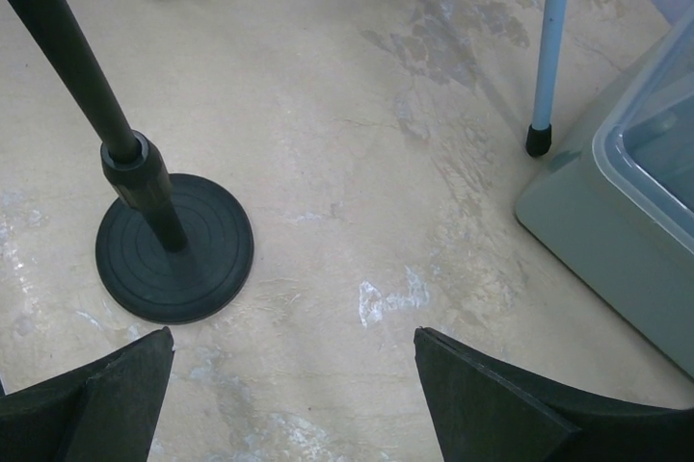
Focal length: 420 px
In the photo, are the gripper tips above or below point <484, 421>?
Above.
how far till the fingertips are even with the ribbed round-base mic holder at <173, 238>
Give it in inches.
4.4 inches.
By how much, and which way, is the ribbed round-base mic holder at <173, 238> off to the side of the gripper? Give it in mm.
Left 76 millimeters.
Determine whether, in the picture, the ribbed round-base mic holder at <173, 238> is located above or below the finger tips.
Above.
